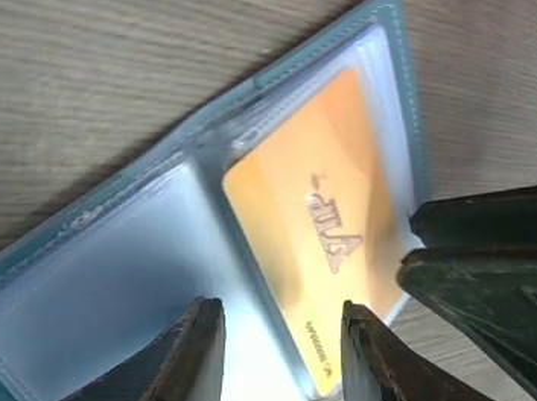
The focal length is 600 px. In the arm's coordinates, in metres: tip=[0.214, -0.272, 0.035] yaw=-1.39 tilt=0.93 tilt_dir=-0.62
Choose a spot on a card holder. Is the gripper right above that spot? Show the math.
Card holder: at (273, 204)
Spot straight below the gripper: (243, 302)
Offset right in the image ~ 0.007 m
Offset up in the image ~ 0.026 m
Image right, in the arm's axes = (cos(yaw), sin(yaw)) = (cos(-1.39), sin(-1.39)) = (0.180, -0.984)
Image up, in the arm's axes = (-sin(yaw), cos(yaw)) = (0.984, 0.180)
Move = offset right * image right + offset up * image up = 0.007 * (0.180, -0.984) + 0.026 * (0.984, 0.180) = (0.027, -0.002) m
New position = tip + move = (0.214, -0.272) + (0.027, -0.002) = (0.241, -0.274) m
Length of the move = sqrt(0.027**2 + (-0.002)**2) = 0.027 m
Lined up (within 0.02 m)? 0.027 >= 0.02, so no
